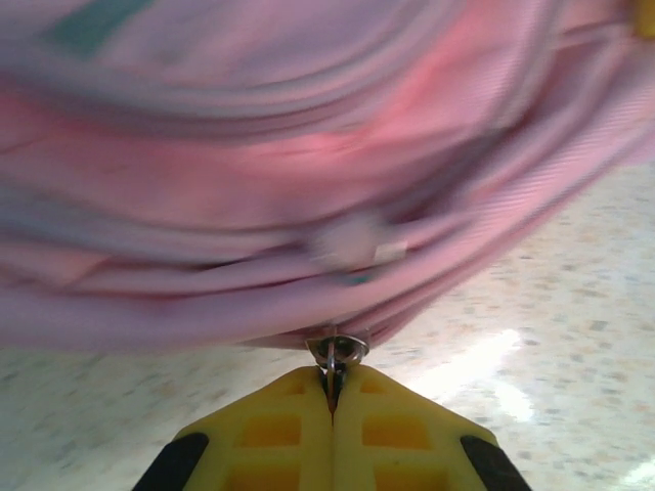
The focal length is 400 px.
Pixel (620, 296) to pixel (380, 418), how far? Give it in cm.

Somewhere around 16.1 cm.

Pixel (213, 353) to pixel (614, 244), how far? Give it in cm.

Somewhere around 17.8 cm.

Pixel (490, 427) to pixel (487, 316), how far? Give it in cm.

Somewhere around 4.5 cm.

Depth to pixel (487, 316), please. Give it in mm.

165 mm.

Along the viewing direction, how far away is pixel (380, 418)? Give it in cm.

About 6.9 cm from the camera.

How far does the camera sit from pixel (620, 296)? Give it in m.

It's roughly 0.175 m from the lens.

